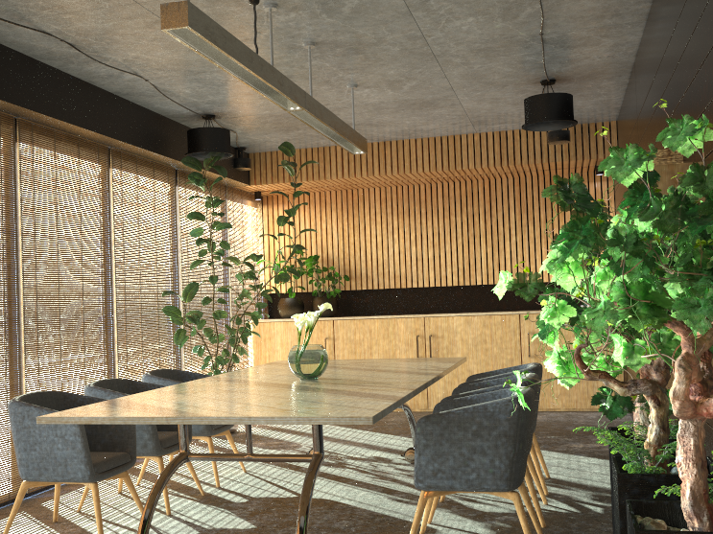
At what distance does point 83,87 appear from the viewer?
7.37 meters

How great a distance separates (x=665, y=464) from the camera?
2878 millimetres

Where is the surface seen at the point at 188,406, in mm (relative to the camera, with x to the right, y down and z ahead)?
(-931, 772, 4682)

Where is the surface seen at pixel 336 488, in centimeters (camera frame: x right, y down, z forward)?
(-16, 175, 671)

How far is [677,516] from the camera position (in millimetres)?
2371

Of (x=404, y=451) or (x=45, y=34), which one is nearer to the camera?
(x=45, y=34)

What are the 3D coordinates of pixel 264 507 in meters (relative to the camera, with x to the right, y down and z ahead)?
(-0.67, 1.75, 6.15)

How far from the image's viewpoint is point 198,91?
7.94 meters

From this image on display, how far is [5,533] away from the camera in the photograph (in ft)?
17.5

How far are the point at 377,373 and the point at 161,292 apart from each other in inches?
142

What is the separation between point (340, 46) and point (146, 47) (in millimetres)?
1507

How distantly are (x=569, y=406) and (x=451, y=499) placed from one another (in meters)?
4.91

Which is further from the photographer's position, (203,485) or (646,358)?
(203,485)

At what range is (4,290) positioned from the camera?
21.5 feet

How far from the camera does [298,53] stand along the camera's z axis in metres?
6.87

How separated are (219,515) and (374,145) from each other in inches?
237

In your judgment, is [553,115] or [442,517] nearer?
[442,517]

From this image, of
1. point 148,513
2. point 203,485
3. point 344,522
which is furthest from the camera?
point 203,485

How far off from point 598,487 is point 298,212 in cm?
684

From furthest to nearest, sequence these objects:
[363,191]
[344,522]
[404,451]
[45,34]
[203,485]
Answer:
[363,191], [404,451], [203,485], [45,34], [344,522]

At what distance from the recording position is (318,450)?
15.7ft

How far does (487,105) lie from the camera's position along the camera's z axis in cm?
909

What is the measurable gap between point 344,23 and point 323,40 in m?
0.42
